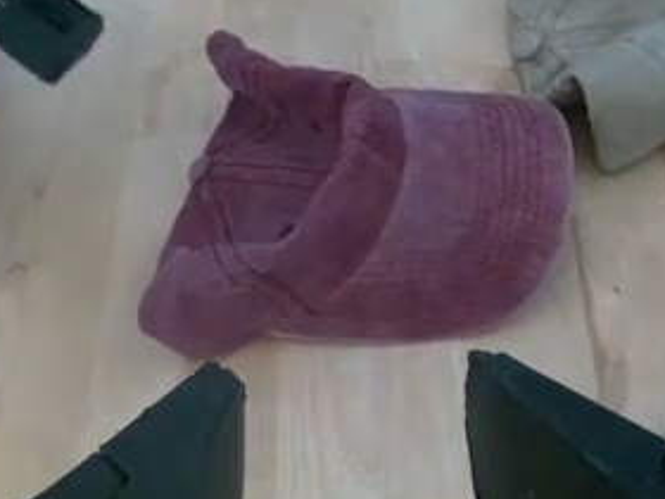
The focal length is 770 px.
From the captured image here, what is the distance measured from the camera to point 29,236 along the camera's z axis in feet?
1.369

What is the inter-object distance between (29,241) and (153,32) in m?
0.159

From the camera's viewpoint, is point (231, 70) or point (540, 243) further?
point (231, 70)

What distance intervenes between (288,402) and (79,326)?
11.8 centimetres

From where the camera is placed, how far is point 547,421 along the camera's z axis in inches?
3.26

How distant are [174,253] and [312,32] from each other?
0.185 meters

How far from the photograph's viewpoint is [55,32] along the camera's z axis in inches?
11.41

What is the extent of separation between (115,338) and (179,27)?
213mm

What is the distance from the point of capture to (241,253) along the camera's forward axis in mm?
329

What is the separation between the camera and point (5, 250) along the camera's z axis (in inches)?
16.34

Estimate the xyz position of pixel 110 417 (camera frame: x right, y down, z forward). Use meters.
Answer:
(-0.106, 0.080, 0.360)

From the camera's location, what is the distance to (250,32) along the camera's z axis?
18.56 inches

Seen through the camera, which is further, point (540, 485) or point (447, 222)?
point (447, 222)

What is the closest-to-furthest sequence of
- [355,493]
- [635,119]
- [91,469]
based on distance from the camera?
1. [91,469]
2. [355,493]
3. [635,119]

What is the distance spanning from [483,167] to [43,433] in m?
0.240

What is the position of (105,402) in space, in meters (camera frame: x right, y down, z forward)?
(-0.109, 0.074, 0.364)

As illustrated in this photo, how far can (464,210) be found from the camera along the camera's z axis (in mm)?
343

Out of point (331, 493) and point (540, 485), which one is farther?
point (331, 493)

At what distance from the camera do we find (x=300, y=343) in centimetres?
36.6

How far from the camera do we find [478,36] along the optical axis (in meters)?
0.445

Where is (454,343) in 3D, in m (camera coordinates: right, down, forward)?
(0.055, 0.043, 0.357)

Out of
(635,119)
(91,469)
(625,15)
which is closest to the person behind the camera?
(91,469)

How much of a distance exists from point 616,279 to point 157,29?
1.022 ft
